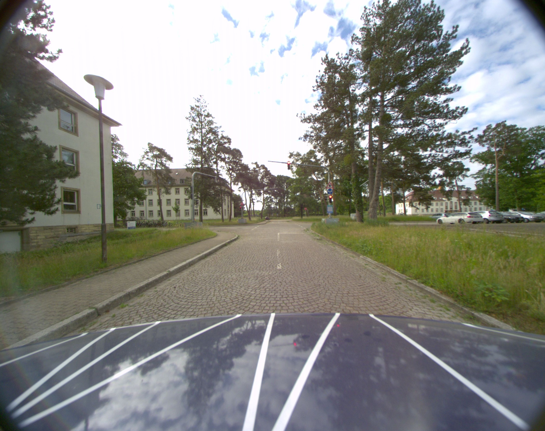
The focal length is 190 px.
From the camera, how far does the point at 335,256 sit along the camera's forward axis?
7.96 metres

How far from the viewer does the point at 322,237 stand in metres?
13.8

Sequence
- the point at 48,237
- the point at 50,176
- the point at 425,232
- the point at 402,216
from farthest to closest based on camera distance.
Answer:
the point at 402,216 > the point at 48,237 > the point at 425,232 > the point at 50,176

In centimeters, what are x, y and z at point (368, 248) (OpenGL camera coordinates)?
(374, -120, -757)

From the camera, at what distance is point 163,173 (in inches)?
2036

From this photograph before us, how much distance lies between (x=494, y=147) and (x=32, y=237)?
78350mm

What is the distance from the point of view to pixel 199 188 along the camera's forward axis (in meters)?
33.4

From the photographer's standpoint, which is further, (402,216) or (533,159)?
(533,159)

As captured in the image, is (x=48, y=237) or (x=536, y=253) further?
(x=48, y=237)

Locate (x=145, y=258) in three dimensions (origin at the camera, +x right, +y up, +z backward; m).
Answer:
(-4.66, -1.50, -6.98)

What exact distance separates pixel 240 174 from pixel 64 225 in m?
26.9

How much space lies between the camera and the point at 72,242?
1655cm

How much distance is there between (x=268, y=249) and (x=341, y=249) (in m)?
3.49

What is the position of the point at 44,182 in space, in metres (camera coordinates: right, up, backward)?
(-8.23, 1.27, -6.88)

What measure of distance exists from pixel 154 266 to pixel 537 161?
95591mm

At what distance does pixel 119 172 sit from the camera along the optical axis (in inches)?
1278

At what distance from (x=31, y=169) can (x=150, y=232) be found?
17.7 metres

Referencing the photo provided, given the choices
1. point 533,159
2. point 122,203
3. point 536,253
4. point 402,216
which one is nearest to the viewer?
point 536,253

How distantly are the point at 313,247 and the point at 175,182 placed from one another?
169ft

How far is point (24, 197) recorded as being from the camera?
8.34 meters

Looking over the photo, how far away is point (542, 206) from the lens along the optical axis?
21.8 m

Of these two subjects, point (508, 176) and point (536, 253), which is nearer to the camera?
point (536, 253)

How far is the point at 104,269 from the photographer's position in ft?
18.1
